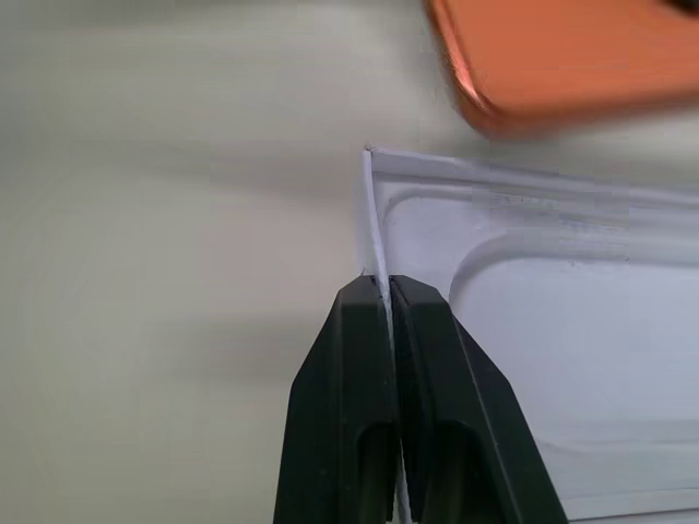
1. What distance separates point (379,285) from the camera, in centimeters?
The camera is 8.9 cm from point (379,285).
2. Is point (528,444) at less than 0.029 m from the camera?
no
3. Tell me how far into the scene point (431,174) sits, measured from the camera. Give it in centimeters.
Roughly 12.0 cm from the viewpoint.
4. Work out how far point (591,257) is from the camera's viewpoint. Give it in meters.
That's 0.125 m.
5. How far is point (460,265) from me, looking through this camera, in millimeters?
Maybe 113 mm.
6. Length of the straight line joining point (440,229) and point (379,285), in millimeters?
Best guess: 35 mm.
